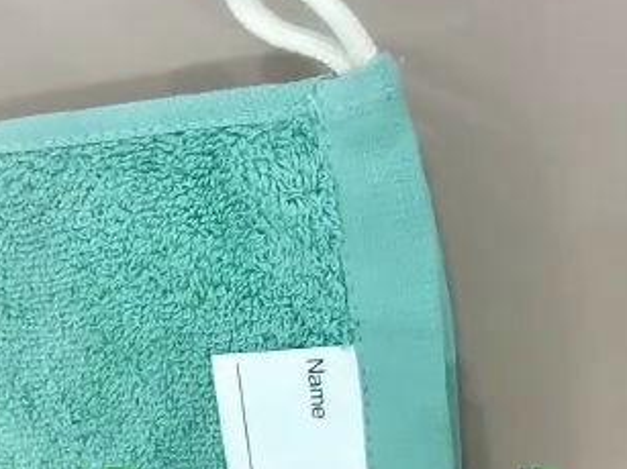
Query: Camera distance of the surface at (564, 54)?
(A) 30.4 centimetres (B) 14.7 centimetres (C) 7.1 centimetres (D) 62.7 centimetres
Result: (B) 14.7 centimetres
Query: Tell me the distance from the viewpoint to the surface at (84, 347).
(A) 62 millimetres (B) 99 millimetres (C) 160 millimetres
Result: (C) 160 millimetres
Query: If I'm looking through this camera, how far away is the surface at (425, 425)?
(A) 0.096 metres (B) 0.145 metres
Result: (B) 0.145 metres
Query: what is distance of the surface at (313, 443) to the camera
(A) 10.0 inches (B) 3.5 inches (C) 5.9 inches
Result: (C) 5.9 inches
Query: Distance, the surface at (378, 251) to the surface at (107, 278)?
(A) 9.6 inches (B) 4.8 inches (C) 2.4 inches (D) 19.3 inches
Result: (C) 2.4 inches
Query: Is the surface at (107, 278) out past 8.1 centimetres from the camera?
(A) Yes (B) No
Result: (A) Yes
